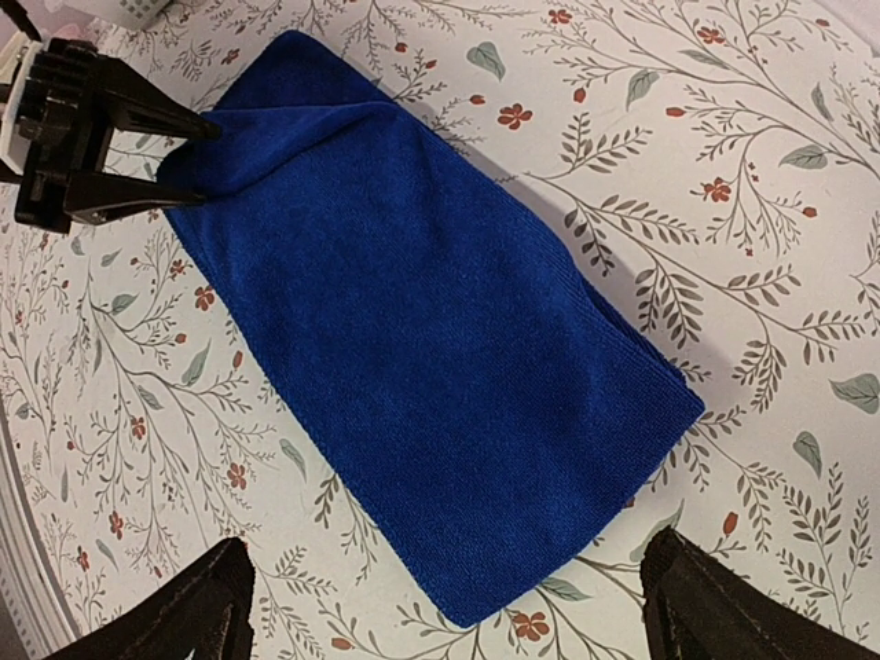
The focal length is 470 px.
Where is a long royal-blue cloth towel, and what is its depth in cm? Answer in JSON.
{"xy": [484, 402], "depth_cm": 18.9}
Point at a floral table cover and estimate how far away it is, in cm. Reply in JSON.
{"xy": [692, 140], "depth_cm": 19.6}
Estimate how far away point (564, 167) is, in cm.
21.0
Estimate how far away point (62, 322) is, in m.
0.293
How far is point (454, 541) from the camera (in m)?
0.181
